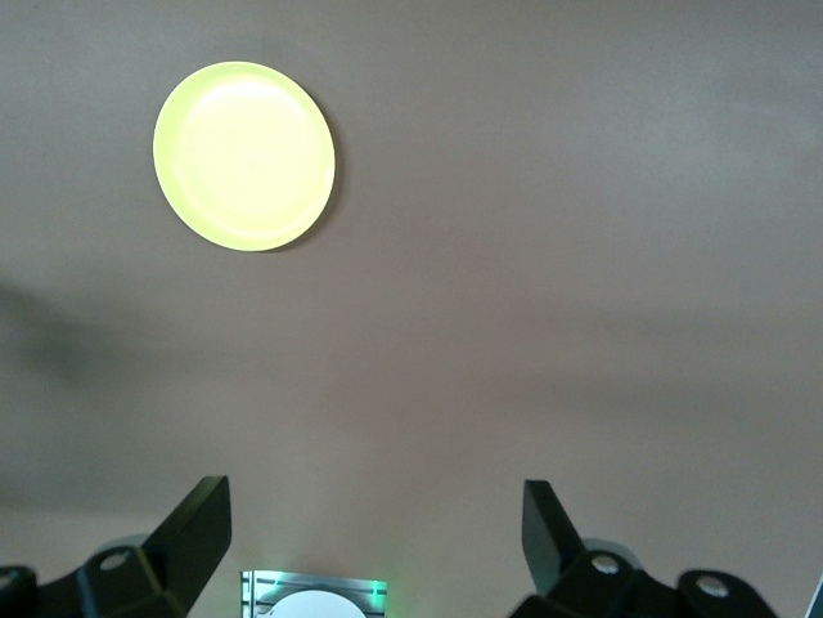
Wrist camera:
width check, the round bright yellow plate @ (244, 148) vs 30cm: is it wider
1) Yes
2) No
2) No
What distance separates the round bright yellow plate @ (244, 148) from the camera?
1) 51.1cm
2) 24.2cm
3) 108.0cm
1) 51.1cm
